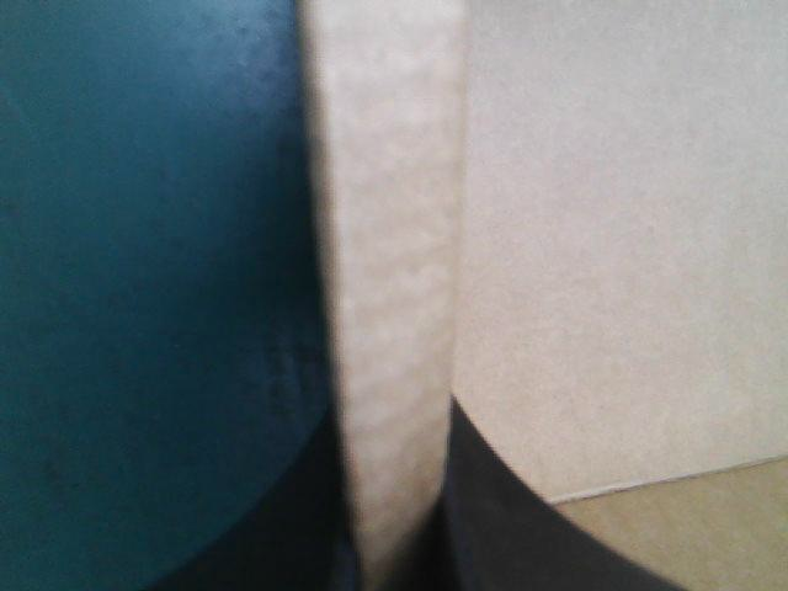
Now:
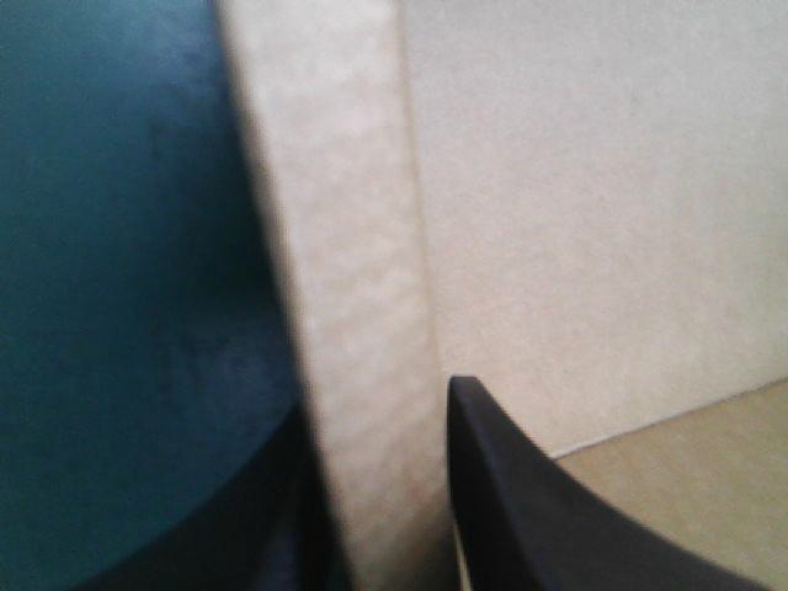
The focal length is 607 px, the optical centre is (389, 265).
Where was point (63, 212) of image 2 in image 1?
[198, 225]
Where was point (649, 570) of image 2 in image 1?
on the gripper
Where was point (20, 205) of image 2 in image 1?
[162, 217]
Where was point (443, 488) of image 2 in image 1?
moved
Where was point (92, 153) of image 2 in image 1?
[229, 172]
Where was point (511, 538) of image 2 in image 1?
on the gripper
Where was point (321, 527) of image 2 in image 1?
on the gripper
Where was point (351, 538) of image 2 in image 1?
moved
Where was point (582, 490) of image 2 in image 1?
on the gripper
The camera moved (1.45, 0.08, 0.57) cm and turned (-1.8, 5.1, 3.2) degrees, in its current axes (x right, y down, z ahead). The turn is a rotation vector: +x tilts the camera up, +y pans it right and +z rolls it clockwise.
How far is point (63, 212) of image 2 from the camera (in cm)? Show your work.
In image 1: (198, 225)
Lens distortion: small
Without the rotation = (198, 225) rotated by (1.8, -5.1, -3.2) degrees = (134, 217)
Shift in x = 134 - 63 = 71 px
Pixels from centre = 134 - 389 = -255 px
Depth = (focal length * move right - pixels from centre * move ahead) / shift = (607 * 1.45 - (-255) * 0.57) / 71 = (880.15 - (-145.35)) / 71 = 1025.5 / 71 = 14.4 cm
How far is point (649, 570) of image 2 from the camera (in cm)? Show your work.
In image 1: it moves with the camera, so can't triangulate
Depth: about 6.0 cm
